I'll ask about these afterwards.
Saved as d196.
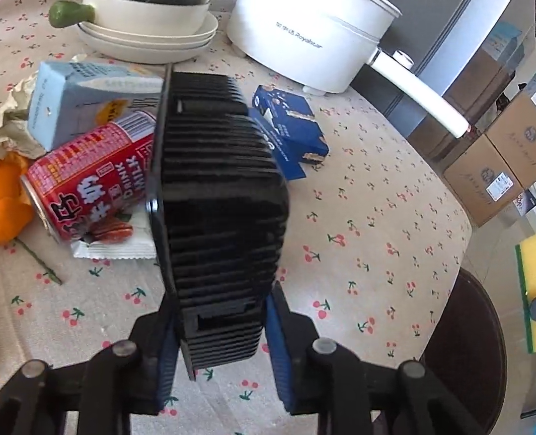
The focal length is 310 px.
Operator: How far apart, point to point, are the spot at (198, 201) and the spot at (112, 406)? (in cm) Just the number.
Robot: 5.1
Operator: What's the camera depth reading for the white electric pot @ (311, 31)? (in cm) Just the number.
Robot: 33.0
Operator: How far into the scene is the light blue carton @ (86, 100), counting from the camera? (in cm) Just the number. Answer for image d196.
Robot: 14.3
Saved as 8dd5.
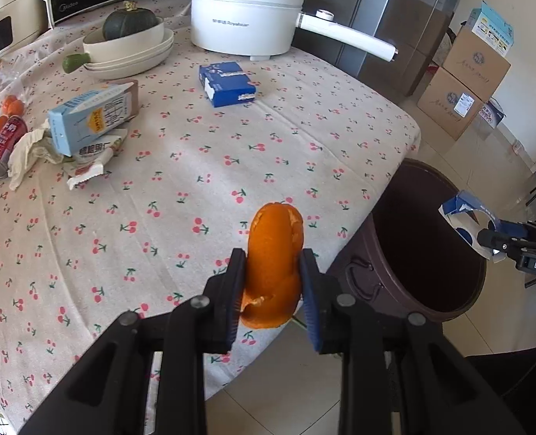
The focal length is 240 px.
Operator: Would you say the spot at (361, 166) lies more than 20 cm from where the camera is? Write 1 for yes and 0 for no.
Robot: 1
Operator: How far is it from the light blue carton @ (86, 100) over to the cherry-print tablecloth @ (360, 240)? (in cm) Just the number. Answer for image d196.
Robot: 23.7
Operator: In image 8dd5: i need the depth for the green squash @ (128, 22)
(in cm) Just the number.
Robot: 23.2
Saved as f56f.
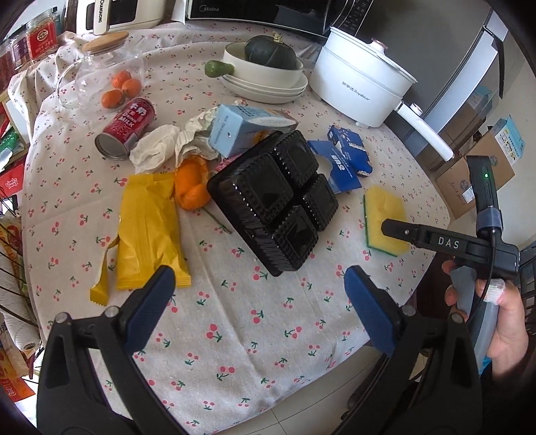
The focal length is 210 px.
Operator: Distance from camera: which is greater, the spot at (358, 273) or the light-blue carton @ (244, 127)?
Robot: light-blue carton @ (244, 127)
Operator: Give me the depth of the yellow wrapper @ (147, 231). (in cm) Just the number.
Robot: 16.7
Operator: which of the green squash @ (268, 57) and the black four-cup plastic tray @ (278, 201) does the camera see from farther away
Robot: green squash
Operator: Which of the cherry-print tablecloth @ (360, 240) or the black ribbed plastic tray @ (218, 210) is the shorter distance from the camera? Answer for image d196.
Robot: black ribbed plastic tray
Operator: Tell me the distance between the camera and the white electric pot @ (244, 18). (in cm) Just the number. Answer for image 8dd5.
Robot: 29.3
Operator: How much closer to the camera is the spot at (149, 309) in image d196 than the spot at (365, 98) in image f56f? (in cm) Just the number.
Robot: 17.4
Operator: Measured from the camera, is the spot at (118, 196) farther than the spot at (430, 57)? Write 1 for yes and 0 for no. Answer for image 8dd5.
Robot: 0
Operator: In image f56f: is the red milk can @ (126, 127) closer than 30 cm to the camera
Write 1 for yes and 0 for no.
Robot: 1
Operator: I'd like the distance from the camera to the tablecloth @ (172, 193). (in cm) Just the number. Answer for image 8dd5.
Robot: 21.1
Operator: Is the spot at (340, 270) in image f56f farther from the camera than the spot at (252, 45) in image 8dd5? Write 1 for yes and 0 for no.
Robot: 0
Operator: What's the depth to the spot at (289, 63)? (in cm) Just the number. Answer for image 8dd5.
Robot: 39.0
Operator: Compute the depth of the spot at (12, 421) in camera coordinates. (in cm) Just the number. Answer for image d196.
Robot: 4.0
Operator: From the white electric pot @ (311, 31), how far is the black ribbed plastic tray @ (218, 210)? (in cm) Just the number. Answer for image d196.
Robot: 35.4
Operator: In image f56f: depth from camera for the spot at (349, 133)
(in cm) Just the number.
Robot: 31.8
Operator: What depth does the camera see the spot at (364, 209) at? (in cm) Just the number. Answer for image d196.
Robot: 29.3
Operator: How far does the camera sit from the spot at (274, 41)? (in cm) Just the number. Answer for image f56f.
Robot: 27.6
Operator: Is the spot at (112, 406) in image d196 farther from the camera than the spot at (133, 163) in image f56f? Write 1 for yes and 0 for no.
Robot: 0
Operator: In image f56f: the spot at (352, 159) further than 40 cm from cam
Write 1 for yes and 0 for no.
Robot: 0
